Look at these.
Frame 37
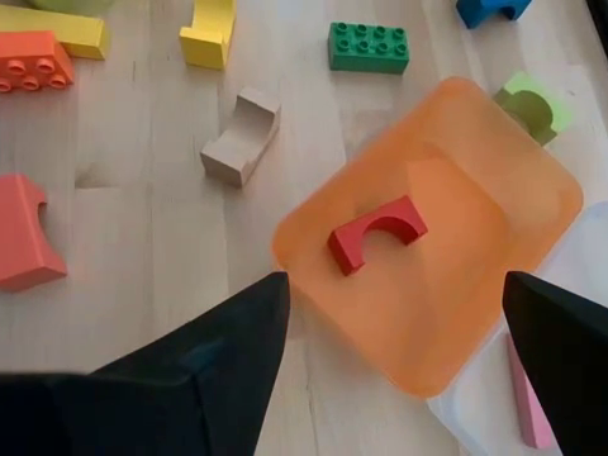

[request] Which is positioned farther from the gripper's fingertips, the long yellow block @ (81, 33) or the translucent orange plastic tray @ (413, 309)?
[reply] long yellow block
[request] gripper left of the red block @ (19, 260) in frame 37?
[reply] Nope
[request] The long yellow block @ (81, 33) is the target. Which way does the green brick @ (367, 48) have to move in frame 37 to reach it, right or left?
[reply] left
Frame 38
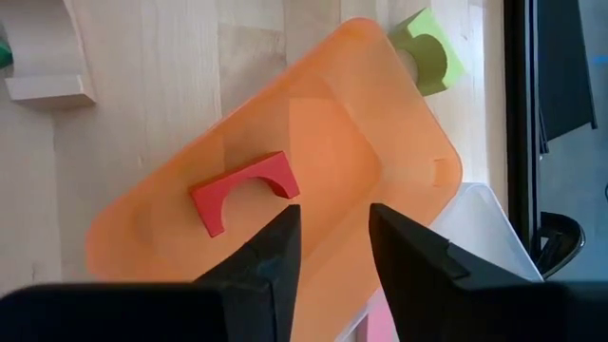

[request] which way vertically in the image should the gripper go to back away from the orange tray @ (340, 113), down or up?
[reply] down
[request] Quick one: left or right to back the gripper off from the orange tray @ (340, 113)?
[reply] left
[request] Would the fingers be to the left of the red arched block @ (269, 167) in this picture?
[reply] Nope
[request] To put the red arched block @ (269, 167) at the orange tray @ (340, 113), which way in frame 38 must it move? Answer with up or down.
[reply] up
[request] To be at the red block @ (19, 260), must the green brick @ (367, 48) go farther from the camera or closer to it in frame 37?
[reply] closer
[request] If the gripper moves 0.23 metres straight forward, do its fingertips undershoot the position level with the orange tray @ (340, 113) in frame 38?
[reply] Nope
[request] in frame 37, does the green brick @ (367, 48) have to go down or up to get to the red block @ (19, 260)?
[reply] down
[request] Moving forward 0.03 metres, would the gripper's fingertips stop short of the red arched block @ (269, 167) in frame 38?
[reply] Yep
